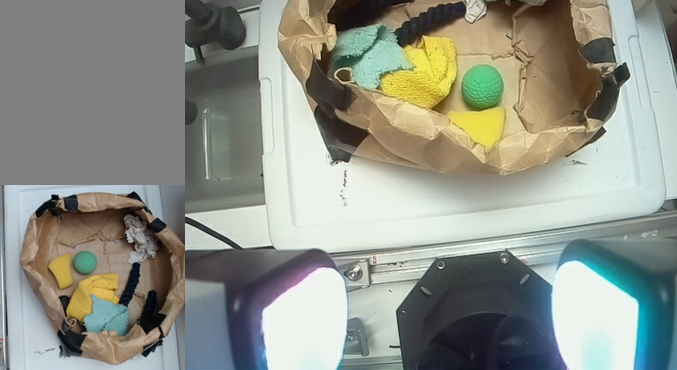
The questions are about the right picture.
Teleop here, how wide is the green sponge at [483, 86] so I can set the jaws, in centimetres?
3.9 centimetres
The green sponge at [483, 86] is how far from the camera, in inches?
10.2 inches
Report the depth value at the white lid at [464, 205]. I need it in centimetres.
27.8 centimetres
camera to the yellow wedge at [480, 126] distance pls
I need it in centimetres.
26.0 centimetres
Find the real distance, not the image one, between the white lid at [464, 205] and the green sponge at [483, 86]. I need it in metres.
0.112 metres
